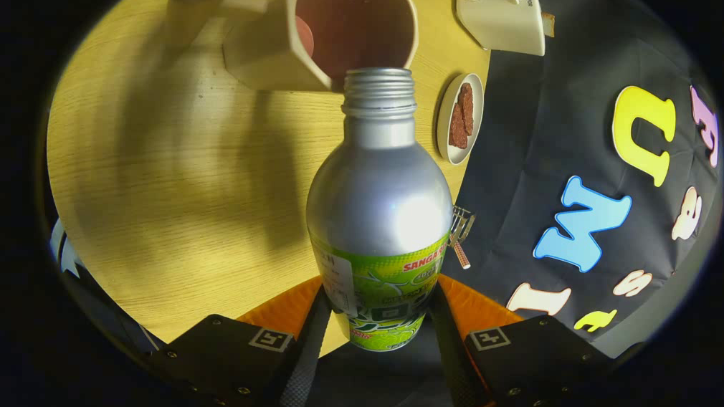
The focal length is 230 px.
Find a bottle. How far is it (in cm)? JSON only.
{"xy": [379, 195], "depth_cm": 7.8}
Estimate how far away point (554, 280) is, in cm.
59.7
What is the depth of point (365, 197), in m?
0.078
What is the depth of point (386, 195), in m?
0.079
